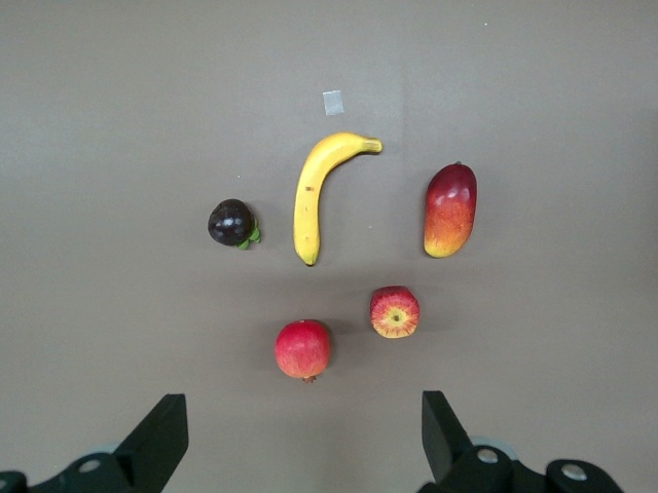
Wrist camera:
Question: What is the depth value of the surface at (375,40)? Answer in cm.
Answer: 50.9 cm

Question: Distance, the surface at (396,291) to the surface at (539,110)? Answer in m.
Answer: 0.299 m

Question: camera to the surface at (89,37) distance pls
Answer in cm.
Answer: 53.0 cm

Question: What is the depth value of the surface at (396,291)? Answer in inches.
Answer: 20.8 in

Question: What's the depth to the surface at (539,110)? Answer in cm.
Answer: 51.2 cm

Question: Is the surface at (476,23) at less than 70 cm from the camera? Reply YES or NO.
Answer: YES

